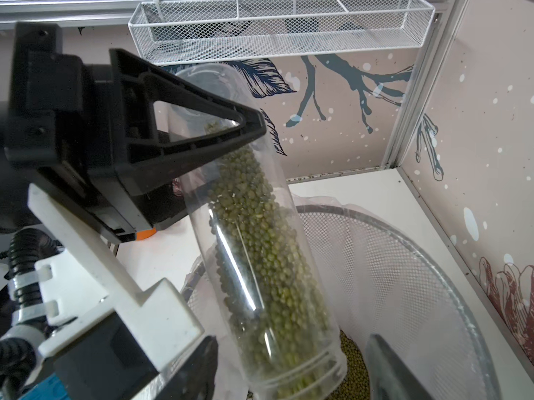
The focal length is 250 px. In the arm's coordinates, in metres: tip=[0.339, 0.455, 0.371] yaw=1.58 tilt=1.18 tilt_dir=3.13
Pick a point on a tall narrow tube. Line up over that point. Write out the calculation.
Tall narrow tube: pixel (268, 256)
Going straight down, the gripper lands at: (289, 360)
Gap right in the image ≈ -0.012 m
Gap up in the image ≈ 0.042 m
Image right, in the arm's axes = (cos(yaw), sin(yaw)) = (cos(1.58), sin(1.58)) = (-0.009, 1.000)
Image up, in the arm's axes = (-sin(yaw), cos(yaw)) = (-1.000, -0.009)
Move = gap right × image right + gap up × image up = -0.012 × (-0.009, 1.000) + 0.042 × (-1.000, -0.009) = (-0.042, -0.012) m
Goal = tip + move = (0.339, 0.455) + (-0.042, -0.012) = (0.297, 0.443) m
Length of the move = √((-0.042)² + (-0.012)²) = 0.044 m
Lined up before moving (within 0.02 m)? 0.044 ≥ 0.02, so no
